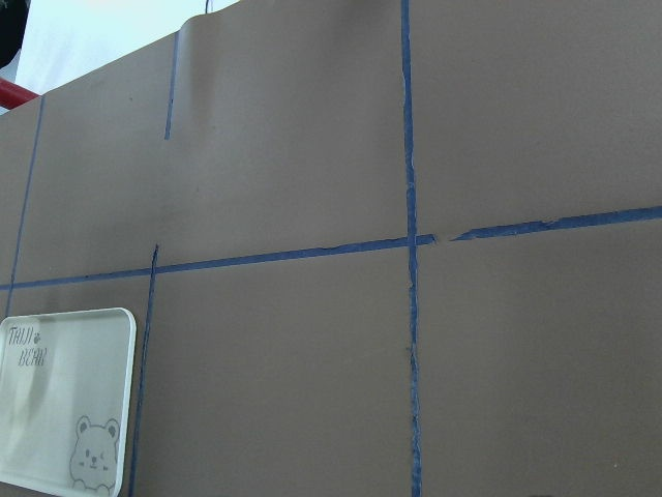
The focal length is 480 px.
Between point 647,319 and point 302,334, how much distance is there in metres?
0.330

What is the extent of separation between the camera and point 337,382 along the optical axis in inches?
19.91

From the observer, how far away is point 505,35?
48.8 cm

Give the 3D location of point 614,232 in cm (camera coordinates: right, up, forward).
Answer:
(23.7, 1.2, 40.1)

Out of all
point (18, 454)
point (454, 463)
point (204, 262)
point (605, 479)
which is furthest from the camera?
point (18, 454)

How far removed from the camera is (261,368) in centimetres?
56.1

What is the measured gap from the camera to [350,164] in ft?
1.822

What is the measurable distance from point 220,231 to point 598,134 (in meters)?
0.450

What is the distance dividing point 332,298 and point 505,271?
7.31 inches

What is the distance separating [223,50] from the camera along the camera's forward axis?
0.716m

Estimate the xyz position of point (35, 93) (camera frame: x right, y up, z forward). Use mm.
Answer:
(-743, 383, 1193)

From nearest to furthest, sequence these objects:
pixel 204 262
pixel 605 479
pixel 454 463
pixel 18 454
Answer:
1. pixel 605 479
2. pixel 454 463
3. pixel 204 262
4. pixel 18 454

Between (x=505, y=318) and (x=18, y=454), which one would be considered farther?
(x=18, y=454)

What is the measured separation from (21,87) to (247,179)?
0.888 m

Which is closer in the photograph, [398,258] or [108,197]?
[398,258]

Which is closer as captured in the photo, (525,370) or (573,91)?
(525,370)

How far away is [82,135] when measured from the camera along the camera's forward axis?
2.881ft

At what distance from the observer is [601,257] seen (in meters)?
0.403

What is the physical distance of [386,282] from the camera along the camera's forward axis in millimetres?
501

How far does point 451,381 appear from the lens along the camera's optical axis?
44.5 cm

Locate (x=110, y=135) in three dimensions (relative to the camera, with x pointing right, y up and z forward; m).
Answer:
(-0.385, 0.194, 0.829)

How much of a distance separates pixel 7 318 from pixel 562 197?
36.34 inches

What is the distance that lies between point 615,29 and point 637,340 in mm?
278
